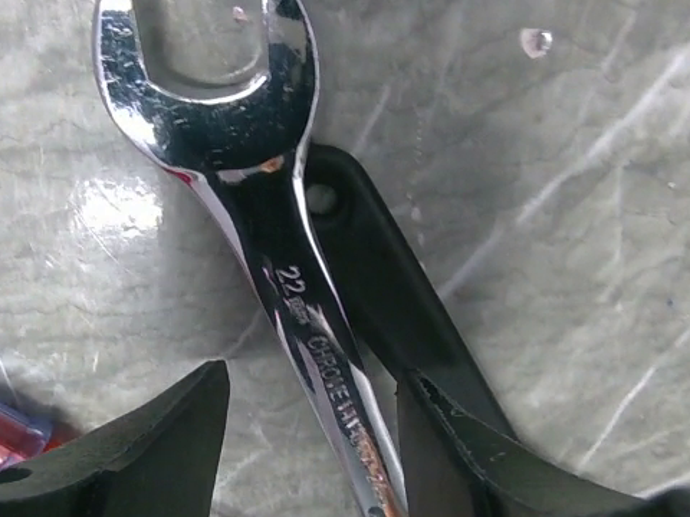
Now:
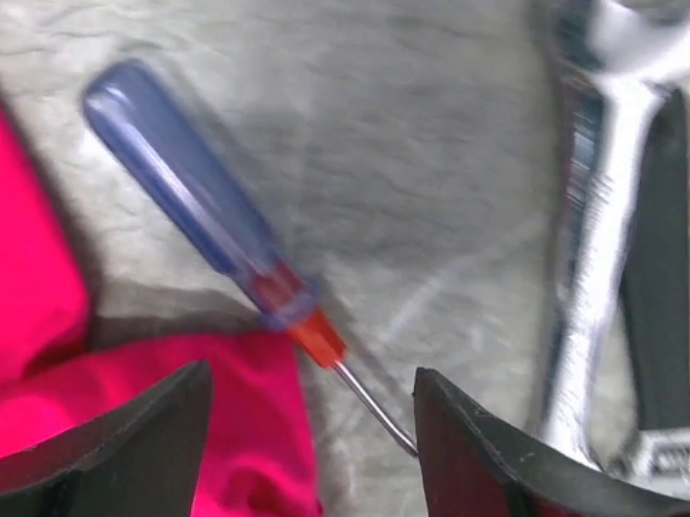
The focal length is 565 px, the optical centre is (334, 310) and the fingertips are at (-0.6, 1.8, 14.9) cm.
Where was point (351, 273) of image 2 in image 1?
[97, 403]
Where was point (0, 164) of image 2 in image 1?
out of view
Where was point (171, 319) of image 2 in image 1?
out of view
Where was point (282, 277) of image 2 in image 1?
[4, 430]
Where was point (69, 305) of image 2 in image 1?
out of view
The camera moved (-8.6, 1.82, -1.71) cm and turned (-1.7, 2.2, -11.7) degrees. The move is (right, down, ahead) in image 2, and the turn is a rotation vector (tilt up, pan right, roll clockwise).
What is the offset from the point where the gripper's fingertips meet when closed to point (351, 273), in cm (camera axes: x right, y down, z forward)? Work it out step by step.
In image 1: (97, 403)
Lens distortion: small
Corrected for the turn = (97, 403) rotated by (1.7, -2.2, 11.7) degrees = (59, 335)
Parallax in x = 59 - 351 = -292 px
Pixels from centre = 59 - 334 = -275 px
Depth = (focal length * move right - pixels from centre * move ahead) / parallax = (565 * (-8.6) - (-275) * (-1.71)) / (-292) = (-4859 - 470.25) / (-292) = -5329.25 / (-292) = 18.3 cm
Right of the camera = (x - centre x) * depth / focal length = (351 - 334) * 18.3 / 565 = 0.6 cm
Down from the camera = (y - centre y) * depth / focal length = (273 - 310) * 18.3 / 565 = -1.2 cm
From the fingertips = (right, down, depth) - fingertips = (0.6, -1.2, 18.3) - (-0.6, 1.8, 14.9) = (1.2, -3.0, 3.4) cm
Would the fingertips close on that exact spot? no
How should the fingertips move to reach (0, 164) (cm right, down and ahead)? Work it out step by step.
In image 1: out of view, so can't triangulate
Depth: about 14.8 cm
Right of the camera: about -8.9 cm
Down from the camera: about -3.9 cm
From the fingertips = (right, down, depth) - fingertips = (-8.9, -3.9, 14.8) - (-0.6, 1.8, 14.9) = (-8.3, -5.7, -0.1) cm
Would the fingertips close on that exact spot? no
